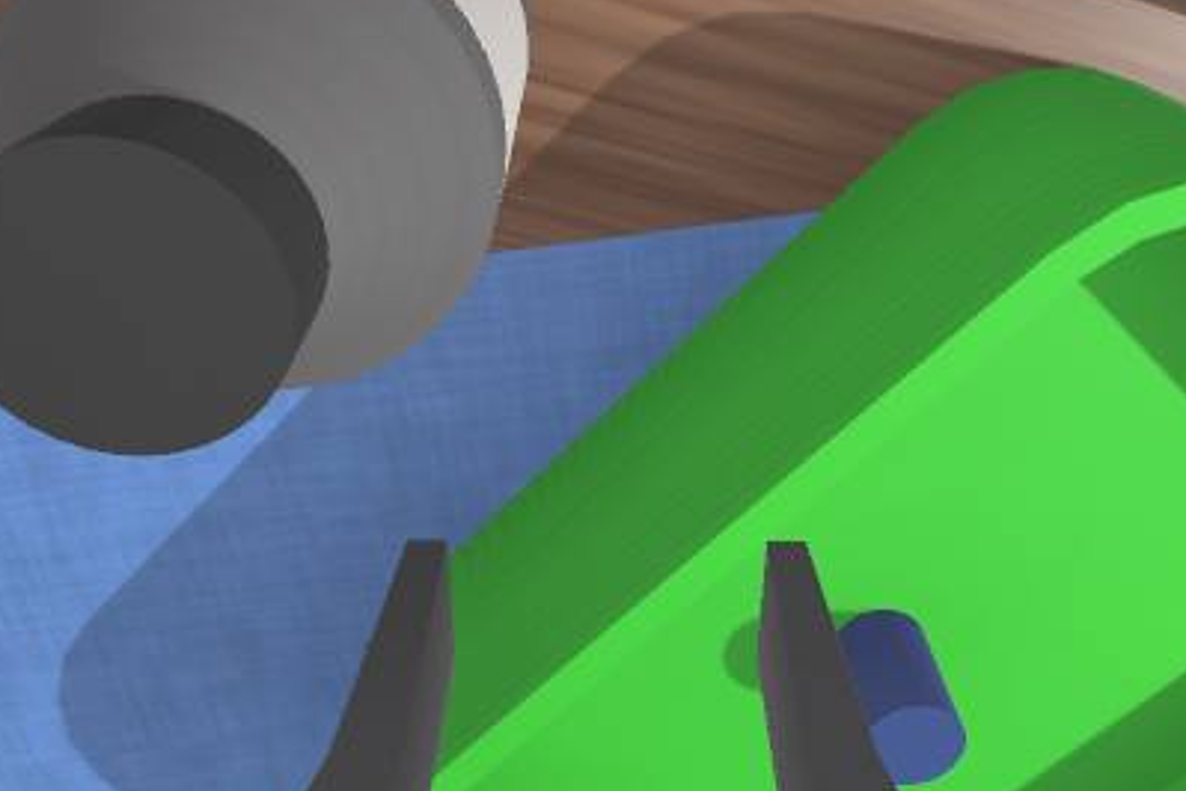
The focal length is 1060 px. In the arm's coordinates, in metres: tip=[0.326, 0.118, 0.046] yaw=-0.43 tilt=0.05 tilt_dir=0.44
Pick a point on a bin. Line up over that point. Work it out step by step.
Bin: pixel (1077, 504)
Spot straight below the gripper: (596, 269)
Offset right in the picture ≈ 0.114 m
Offset up in the picture ≈ -0.060 m
Picture right, in the arm's axes = (cos(yaw), sin(yaw)) = (cos(-0.43), sin(-0.43)) = (0.909, -0.417)
Picture up, in the arm's axes = (-sin(yaw), cos(yaw)) = (0.417, 0.909)
Move = offset right * picture right + offset up * picture up = 0.114 * (0.909, -0.417) + (-0.060) * (0.417, 0.909) = (0.079, -0.102) m
New position = tip + move = (0.326, 0.118) + (0.079, -0.102) = (0.405, 0.016) m
Length of the move = sqrt(0.079^2 + (-0.102)^2) = 0.129 m
Lined up before moving (within 0.02 m)? 0.129 >= 0.02, so no
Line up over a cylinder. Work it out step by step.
Cylinder: pixel (902, 697)
Spot straight below the gripper: (596, 269)
Offset right in the picture ≈ 0.068 m
Offset up in the picture ≈ -0.090 m
Picture right, in the arm's axes = (cos(yaw), sin(yaw)) = (cos(-0.43), sin(-0.43)) = (0.909, -0.417)
Picture up, in the arm's axes = (-sin(yaw), cos(yaw)) = (0.417, 0.909)
Move = offset right * picture right + offset up * picture up = 0.068 * (0.909, -0.417) + (-0.090) * (0.417, 0.909) = (0.024, -0.110) m
New position = tip + move = (0.326, 0.118) + (0.024, -0.110) = (0.350, 0.008) m
Length of the move = sqrt(0.024^2 + (-0.110)^2) = 0.113 m
Lined up before moving (within 0.02 m)? 0.113 >= 0.02, so no
